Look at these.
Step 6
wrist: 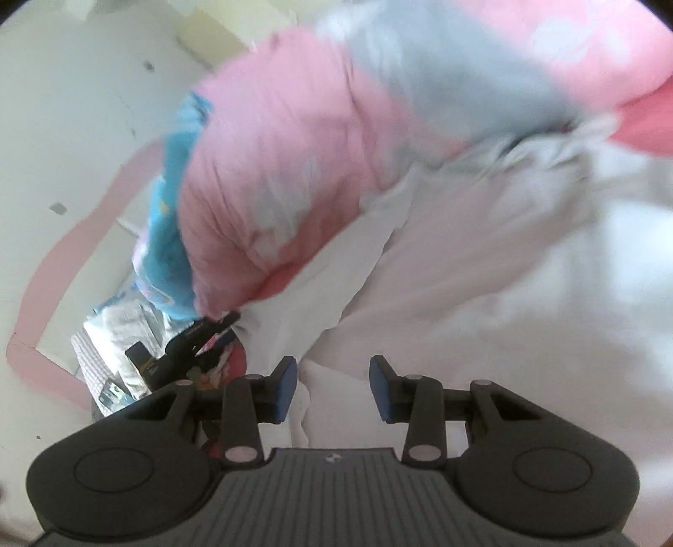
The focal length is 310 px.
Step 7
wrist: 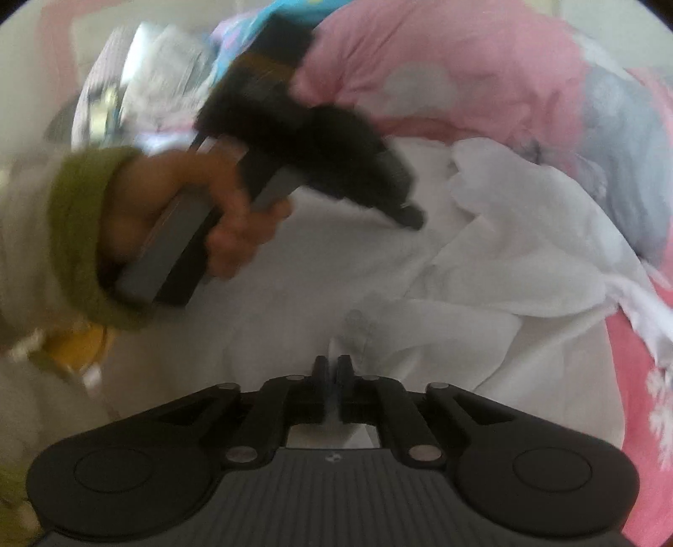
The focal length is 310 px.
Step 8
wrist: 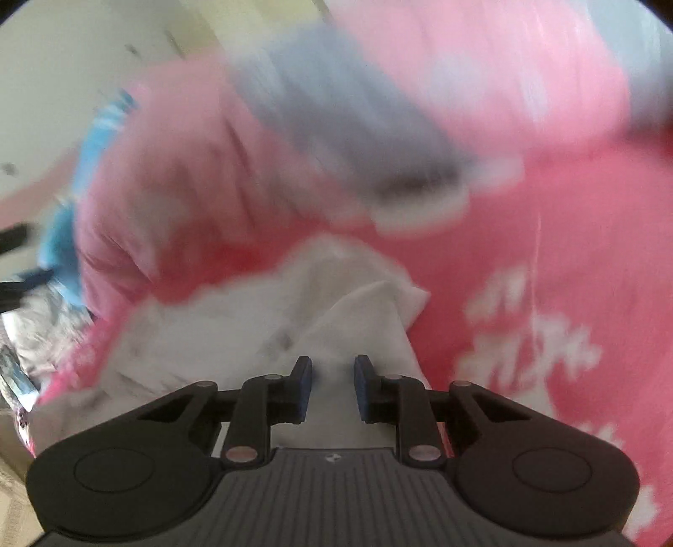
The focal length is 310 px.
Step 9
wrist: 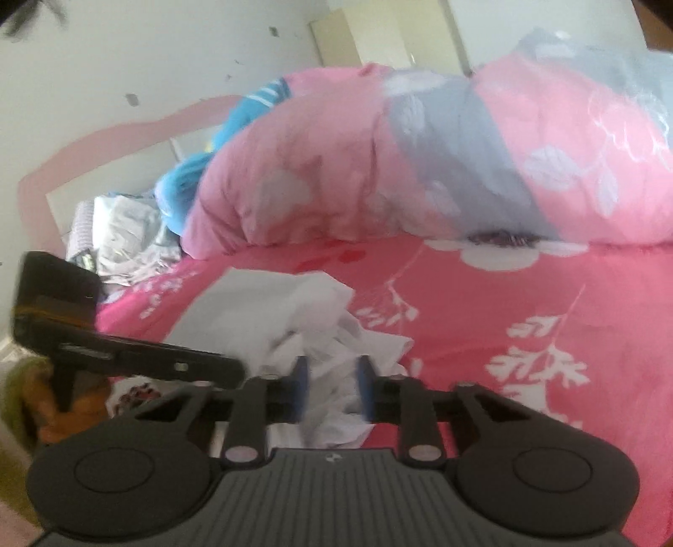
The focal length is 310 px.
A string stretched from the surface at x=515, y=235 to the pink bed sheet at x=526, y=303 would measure 5.9 in.
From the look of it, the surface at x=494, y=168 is 11.6 in from the camera.
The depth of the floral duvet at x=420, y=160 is 14.1 in.
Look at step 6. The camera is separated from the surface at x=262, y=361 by 14.9 in.
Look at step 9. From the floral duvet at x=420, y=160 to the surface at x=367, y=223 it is 6.1 in.
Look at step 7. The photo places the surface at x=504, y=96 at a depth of 11.4 in.
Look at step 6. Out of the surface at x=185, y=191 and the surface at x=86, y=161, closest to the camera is the surface at x=185, y=191.
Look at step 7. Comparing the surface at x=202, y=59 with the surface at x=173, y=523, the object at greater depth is the surface at x=202, y=59.
